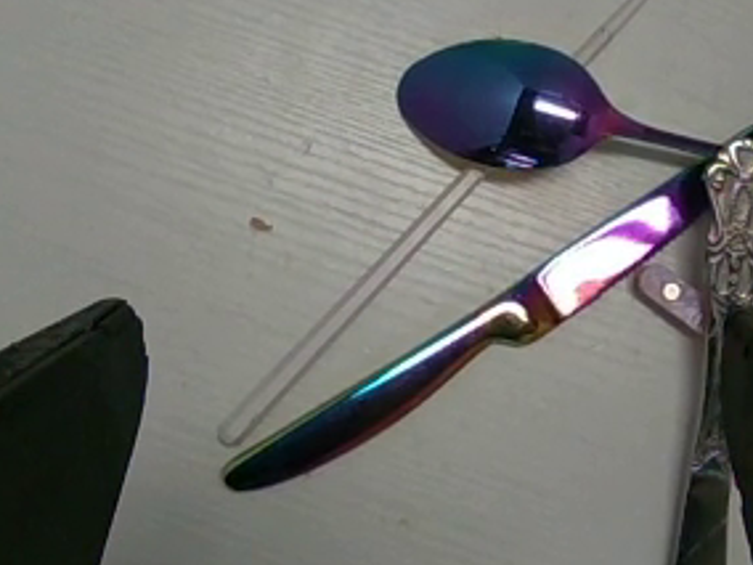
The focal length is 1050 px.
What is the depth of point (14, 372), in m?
0.11
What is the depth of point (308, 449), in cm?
32.7
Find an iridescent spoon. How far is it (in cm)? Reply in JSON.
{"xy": [499, 104], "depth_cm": 33.9}
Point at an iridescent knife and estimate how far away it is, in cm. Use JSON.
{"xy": [587, 266], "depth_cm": 34.9}
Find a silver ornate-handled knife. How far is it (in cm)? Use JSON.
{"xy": [741, 179], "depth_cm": 34.8}
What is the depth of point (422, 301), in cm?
33.9
